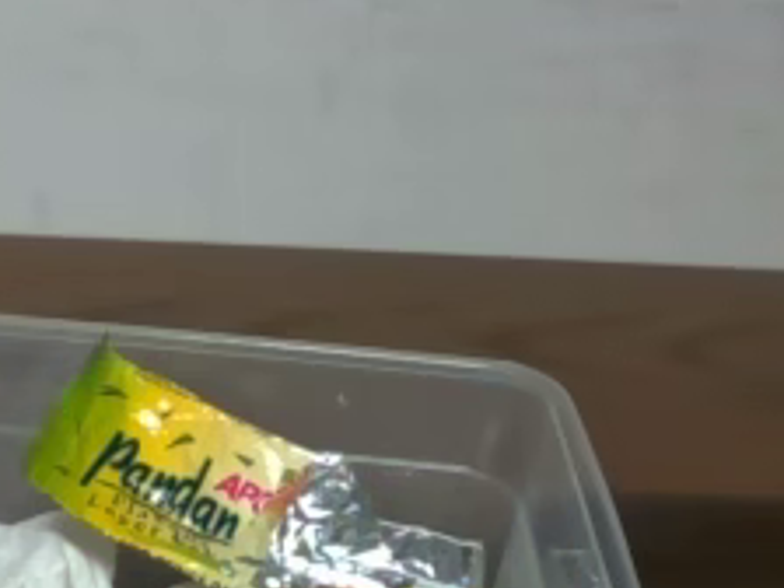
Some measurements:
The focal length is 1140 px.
Q: depth of the small yellow-green snack packet
A: about 29.8 cm
Q: How wide should I open the fingers to get around the small yellow-green snack packet?
A: about 6.4 cm
